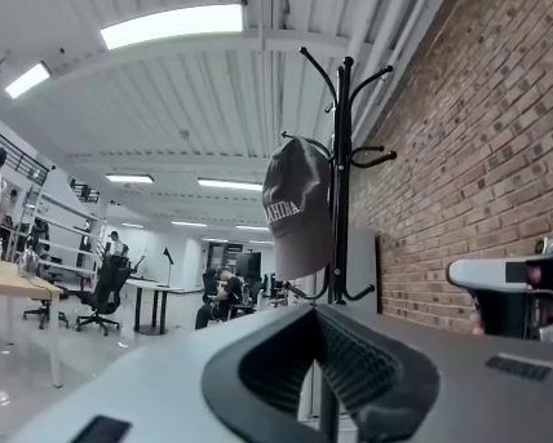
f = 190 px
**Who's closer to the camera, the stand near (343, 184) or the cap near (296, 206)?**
cap

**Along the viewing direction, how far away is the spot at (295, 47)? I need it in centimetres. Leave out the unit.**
118.6

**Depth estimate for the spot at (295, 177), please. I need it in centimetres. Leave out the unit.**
34.6

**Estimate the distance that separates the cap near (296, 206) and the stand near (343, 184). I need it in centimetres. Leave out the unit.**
17.8

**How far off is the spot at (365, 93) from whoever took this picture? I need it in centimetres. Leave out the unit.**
136.7

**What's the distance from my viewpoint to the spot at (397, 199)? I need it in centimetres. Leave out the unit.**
118.4

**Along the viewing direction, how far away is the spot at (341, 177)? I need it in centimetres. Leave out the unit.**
43.4

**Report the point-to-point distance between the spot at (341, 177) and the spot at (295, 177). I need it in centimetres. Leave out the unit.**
15.0

